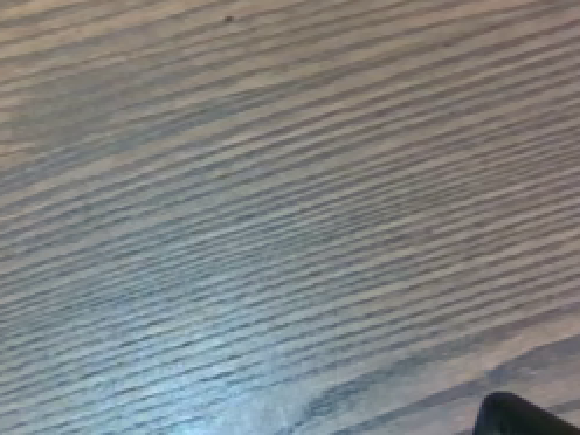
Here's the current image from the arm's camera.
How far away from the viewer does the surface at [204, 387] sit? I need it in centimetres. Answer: Roughly 20.2 centimetres
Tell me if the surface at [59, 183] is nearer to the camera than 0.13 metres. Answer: No
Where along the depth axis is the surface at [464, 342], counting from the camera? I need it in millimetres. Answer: Roughly 211 millimetres
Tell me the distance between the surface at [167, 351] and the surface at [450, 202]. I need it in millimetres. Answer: Roughly 89 millimetres
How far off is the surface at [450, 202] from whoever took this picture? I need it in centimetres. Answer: Roughly 22.9 centimetres
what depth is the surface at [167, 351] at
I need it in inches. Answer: Roughly 8.1 inches
